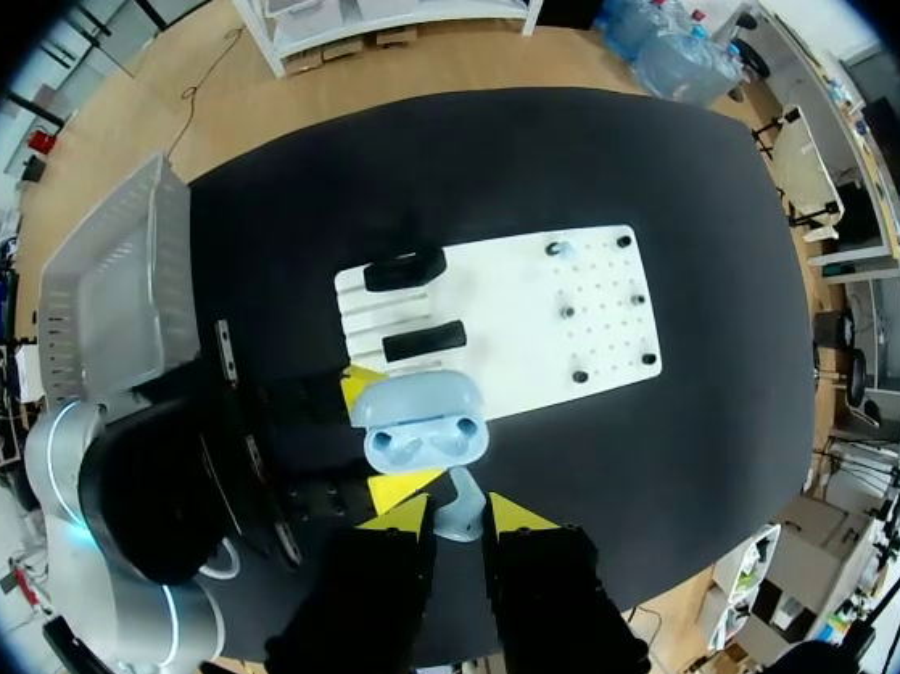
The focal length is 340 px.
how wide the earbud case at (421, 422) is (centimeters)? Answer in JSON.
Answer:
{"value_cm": 4.4}
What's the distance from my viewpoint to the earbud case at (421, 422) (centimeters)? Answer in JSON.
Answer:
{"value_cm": 11.7}
